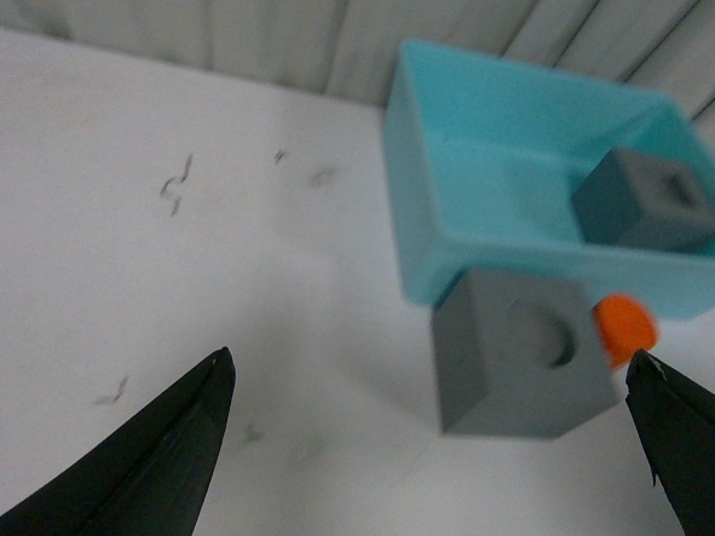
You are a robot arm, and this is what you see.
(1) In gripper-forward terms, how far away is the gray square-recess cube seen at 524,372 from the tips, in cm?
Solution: about 13.8cm
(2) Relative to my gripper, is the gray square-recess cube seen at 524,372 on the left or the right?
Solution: right
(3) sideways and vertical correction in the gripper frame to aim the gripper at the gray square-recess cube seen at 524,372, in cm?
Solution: 8.0cm to the right, then 13.8cm down
